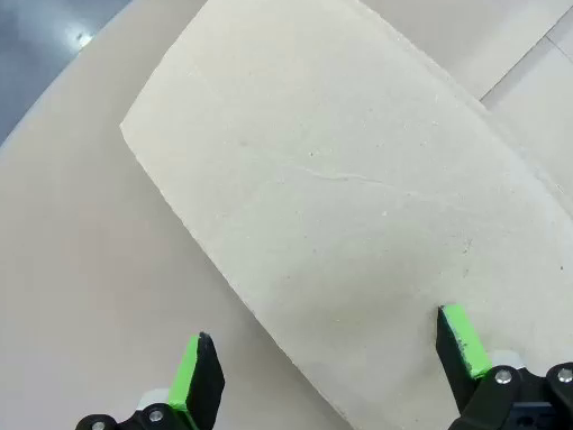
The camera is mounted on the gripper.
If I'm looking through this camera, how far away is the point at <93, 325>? around 283 mm
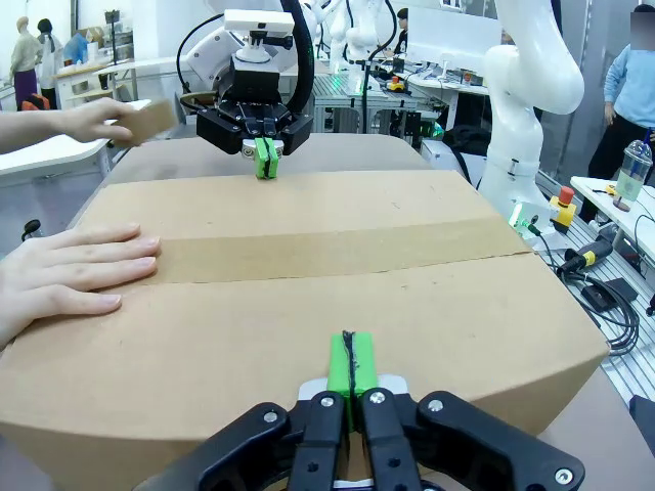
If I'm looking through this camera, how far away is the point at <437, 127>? around 2265 mm
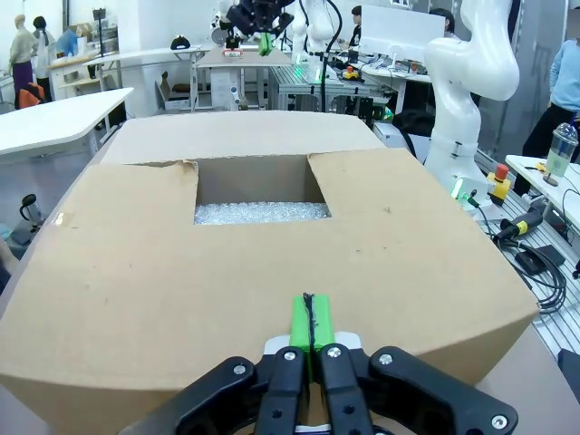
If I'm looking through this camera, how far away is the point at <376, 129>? around 2060 mm
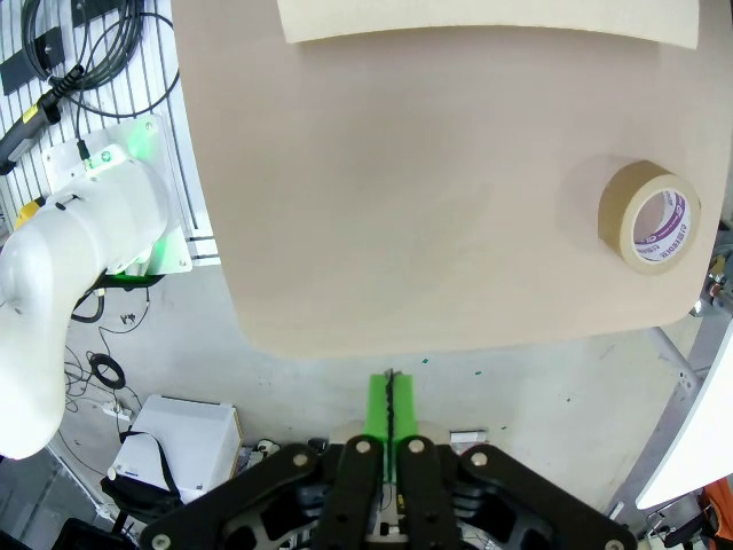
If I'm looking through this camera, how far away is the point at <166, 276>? around 1491 mm
